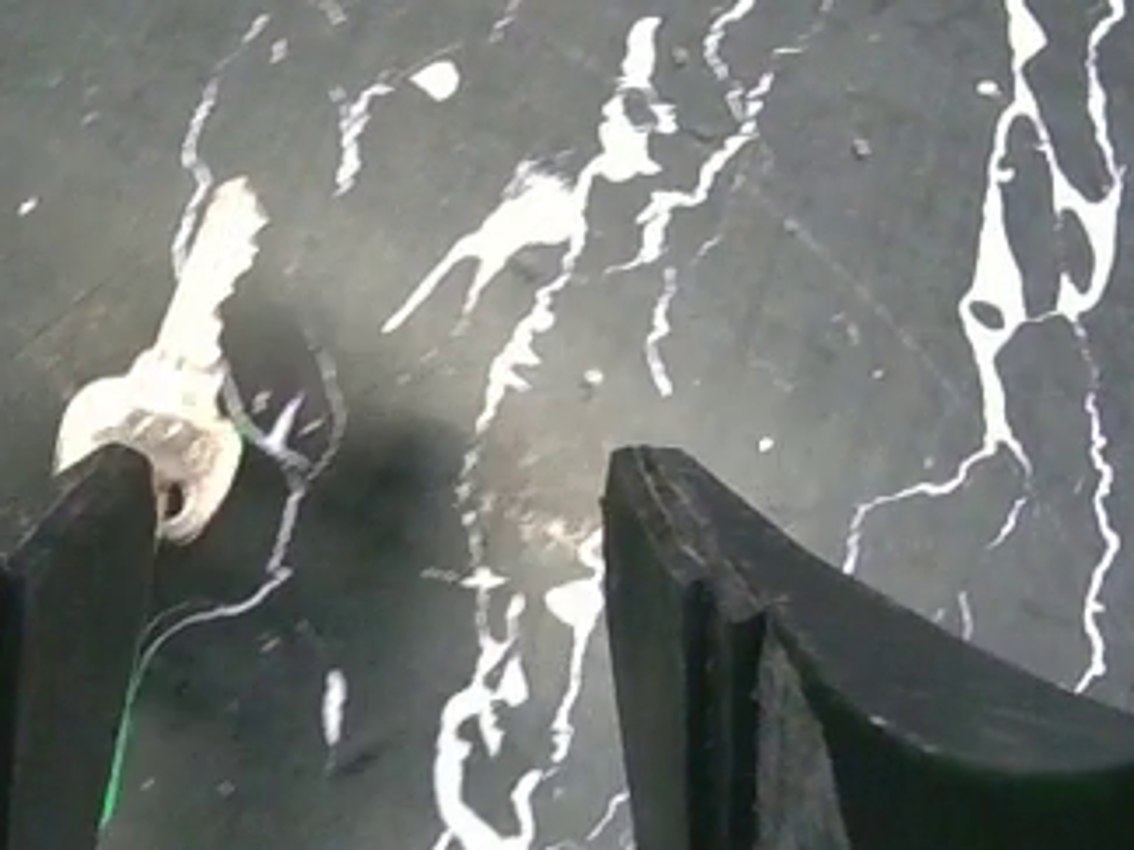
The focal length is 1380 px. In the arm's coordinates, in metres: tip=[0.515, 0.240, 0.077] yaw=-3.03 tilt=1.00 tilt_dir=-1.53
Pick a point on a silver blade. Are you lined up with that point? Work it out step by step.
Silver blade: pixel (176, 379)
Spot straight below the gripper: (343, 470)
Gap right in the picture ≈ -0.025 m
Gap up in the picture ≈ 0.013 m
Picture right, in the arm's axes = (cos(yaw), sin(yaw)) = (cos(-3.03), sin(-3.03)) = (-0.994, -0.111)
Picture up, in the arm's axes = (-sin(yaw), cos(yaw)) = (0.111, -0.994)
Move = gap right × picture right + gap up × picture up = -0.025 × (-0.994, -0.111) + 0.013 × (0.111, -0.994) = (0.026, -0.010) m
New position = tip + move = (0.515, 0.240) + (0.026, -0.010) = (0.541, 0.230) m
Length of the move = √(0.026² + (-0.010)²) = 0.028 m
Lined up (within 0.02 m)? 0.028 ≥ 0.02, so no
